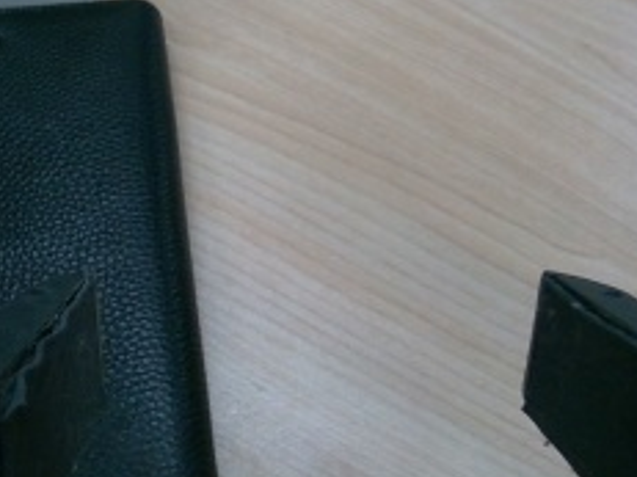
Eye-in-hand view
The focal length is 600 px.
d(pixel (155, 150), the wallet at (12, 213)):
46 mm
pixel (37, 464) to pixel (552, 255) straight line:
177 mm
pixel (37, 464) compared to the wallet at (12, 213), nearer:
pixel (37, 464)
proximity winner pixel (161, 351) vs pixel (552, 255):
pixel (161, 351)
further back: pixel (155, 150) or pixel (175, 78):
pixel (175, 78)
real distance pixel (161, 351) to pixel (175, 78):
110 mm
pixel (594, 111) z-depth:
239 mm
